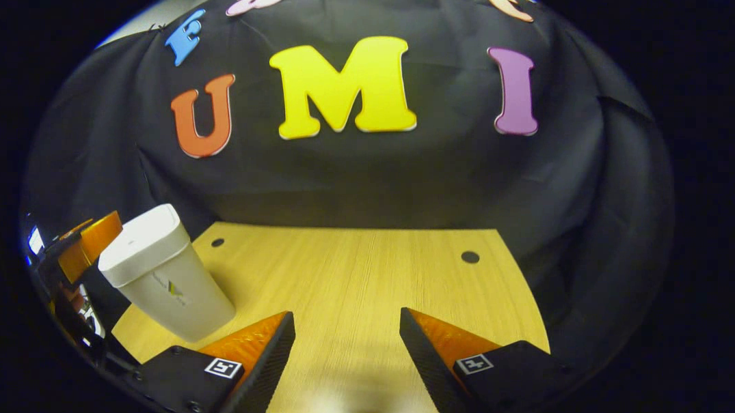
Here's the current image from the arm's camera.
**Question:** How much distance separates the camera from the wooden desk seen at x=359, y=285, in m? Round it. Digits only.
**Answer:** 0.48

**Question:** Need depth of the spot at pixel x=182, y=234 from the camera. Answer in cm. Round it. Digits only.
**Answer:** 27

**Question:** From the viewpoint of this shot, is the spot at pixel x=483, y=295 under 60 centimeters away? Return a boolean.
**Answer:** True

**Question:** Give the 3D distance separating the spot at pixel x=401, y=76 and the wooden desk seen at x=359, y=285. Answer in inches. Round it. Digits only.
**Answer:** 23

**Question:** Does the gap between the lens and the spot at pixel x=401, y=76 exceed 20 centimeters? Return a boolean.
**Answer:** True

